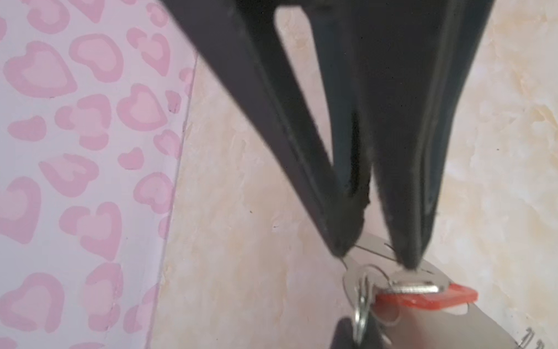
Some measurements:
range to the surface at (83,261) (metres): 0.542
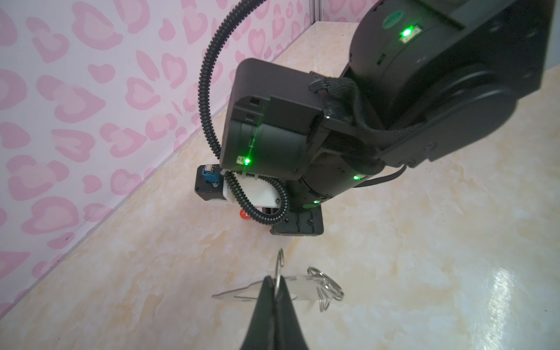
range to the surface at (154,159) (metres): 0.469
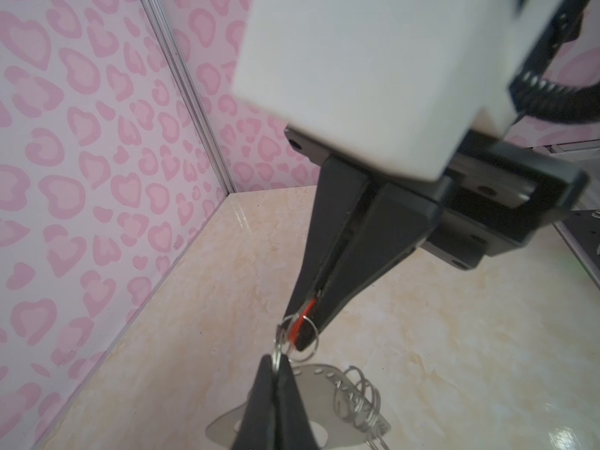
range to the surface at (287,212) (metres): 0.639
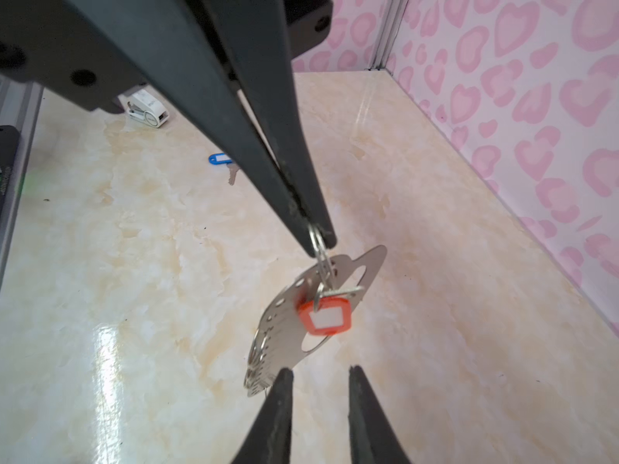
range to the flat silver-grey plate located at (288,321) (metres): 0.120
